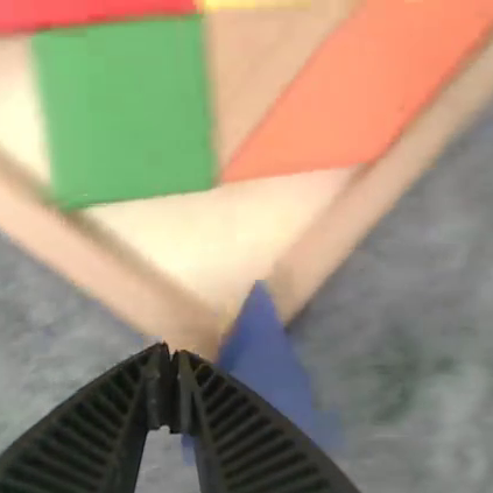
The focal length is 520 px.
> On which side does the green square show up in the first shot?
left
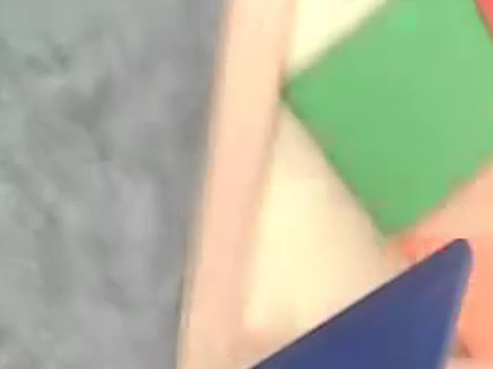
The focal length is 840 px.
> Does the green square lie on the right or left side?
right
